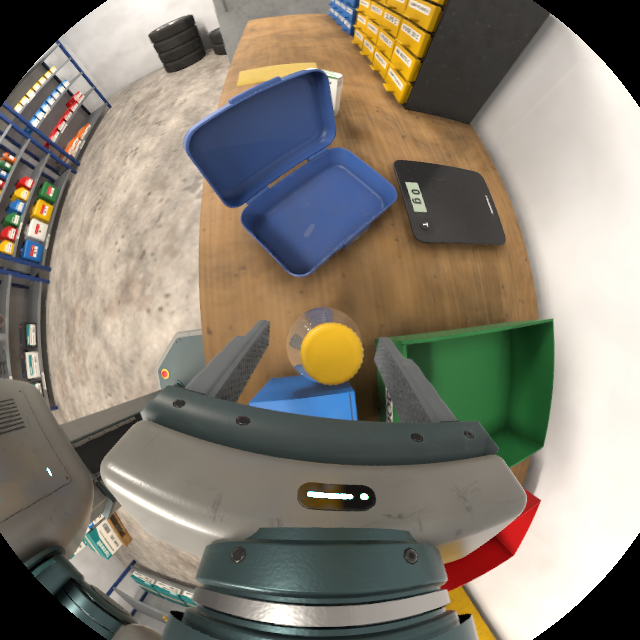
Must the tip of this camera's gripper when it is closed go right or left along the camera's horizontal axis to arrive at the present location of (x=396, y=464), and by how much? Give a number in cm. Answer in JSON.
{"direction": "right", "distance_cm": 2.0}

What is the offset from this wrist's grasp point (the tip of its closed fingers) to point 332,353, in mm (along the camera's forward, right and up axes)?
(-98, 3, 3)

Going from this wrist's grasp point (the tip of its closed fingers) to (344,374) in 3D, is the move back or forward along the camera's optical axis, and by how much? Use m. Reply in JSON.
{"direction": "back", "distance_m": 0.098}

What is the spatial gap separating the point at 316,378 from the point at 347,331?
0.027 metres

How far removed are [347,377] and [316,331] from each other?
0.027 metres

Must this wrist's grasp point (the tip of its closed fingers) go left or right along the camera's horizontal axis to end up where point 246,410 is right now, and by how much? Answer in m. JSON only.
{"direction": "left", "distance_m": 0.028}

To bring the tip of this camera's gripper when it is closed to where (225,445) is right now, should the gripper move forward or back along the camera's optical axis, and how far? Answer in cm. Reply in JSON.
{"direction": "back", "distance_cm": 15.1}

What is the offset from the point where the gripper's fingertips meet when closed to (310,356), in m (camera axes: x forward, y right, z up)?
(-0.098, -0.008, 0.002)

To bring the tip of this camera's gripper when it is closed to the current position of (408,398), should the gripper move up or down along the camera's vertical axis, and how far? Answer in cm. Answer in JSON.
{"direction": "down", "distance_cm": 2.6}

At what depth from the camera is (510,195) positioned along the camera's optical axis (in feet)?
1.189

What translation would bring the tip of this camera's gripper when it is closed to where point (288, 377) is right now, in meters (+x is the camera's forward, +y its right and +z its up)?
(0.107, -0.047, -0.061)

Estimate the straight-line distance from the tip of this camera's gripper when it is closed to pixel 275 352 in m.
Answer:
0.136

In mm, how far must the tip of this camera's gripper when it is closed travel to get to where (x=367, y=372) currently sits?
146

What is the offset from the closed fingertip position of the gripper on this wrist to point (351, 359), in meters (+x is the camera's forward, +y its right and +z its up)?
(-0.098, 0.012, 0.000)

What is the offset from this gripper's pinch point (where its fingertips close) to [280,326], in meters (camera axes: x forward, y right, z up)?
(0.117, -0.059, 0.010)

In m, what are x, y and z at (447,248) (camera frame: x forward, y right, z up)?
(0.340, 0.217, 0.122)

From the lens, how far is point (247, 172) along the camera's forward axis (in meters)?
0.273

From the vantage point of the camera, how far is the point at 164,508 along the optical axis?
3.1 centimetres

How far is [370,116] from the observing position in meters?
0.354

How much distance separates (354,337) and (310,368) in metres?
0.026
